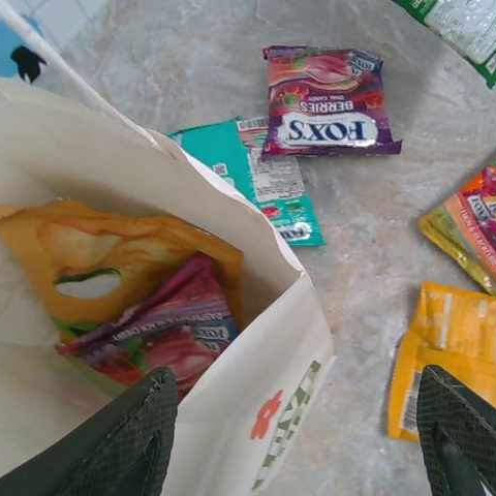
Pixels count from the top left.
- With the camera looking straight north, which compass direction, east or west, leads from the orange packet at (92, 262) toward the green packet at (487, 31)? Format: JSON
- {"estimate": "east"}
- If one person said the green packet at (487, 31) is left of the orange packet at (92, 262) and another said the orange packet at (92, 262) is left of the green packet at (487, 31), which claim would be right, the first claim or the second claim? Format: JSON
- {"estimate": "the second claim"}
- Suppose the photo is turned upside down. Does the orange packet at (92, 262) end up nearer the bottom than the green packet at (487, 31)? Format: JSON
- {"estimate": "no"}
